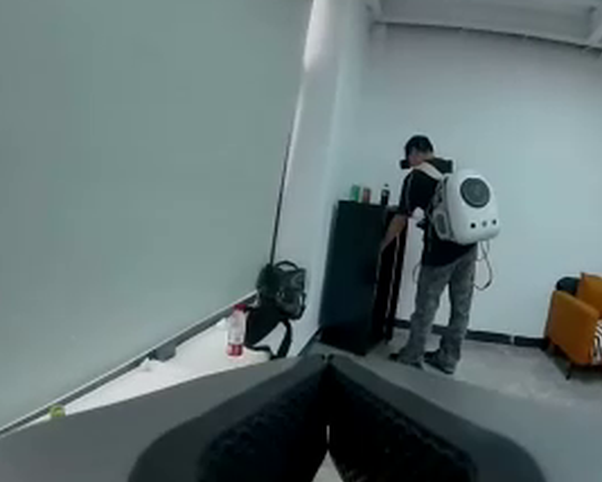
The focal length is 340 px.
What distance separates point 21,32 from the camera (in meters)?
0.46

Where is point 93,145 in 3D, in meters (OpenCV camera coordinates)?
(-0.480, -0.207, 0.702)

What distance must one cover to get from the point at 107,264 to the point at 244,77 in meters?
0.89

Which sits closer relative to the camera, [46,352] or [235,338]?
[46,352]

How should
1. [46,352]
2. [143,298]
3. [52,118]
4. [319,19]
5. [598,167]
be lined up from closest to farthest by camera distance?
[52,118], [46,352], [143,298], [319,19], [598,167]

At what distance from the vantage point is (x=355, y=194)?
7.577 feet

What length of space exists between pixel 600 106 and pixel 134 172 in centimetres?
337.4

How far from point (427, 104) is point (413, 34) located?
0.66 meters

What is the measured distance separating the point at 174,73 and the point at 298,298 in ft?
4.03

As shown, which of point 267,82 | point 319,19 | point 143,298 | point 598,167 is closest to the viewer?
point 143,298

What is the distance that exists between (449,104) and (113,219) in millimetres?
2631

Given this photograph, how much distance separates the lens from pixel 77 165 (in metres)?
0.68

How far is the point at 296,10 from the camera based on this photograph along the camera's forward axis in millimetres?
1595

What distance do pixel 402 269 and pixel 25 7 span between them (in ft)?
8.08

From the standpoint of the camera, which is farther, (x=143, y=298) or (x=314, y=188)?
(x=314, y=188)

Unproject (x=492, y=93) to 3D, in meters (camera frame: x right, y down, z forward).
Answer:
(1.592, -1.194, 2.392)

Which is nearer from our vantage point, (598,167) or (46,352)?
(46,352)

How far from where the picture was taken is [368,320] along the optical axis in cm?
220.8

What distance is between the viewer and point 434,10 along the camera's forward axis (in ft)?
7.67

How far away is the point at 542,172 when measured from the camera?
7.724ft

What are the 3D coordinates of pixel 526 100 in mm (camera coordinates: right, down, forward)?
(1873, -1127, 2317)

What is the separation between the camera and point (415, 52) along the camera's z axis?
8.308ft

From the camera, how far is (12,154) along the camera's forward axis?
1.712ft
